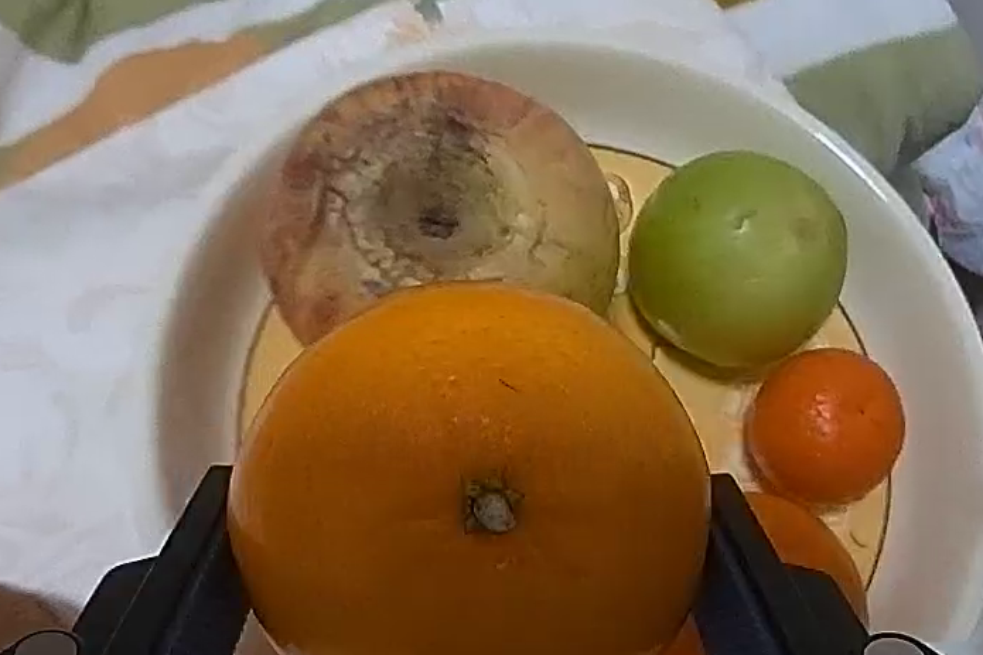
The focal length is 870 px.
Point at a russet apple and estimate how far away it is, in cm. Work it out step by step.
Location: (439, 205)
Edge pixels: (260, 219), (606, 183)
Span in the image = √((606 − 260)² + (219 − 183)²) = 348 px
Real span ≈ 6.8 cm
Depth = focal length × real span ÷ span in the image = 870 × 6.8 ÷ 348 = 17.0 cm
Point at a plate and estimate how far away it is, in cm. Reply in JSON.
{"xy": [934, 304], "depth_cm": 20.3}
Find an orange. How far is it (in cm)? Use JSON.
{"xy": [474, 517], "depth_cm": 8.2}
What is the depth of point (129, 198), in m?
0.231
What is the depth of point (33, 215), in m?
0.227
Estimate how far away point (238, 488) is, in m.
0.092
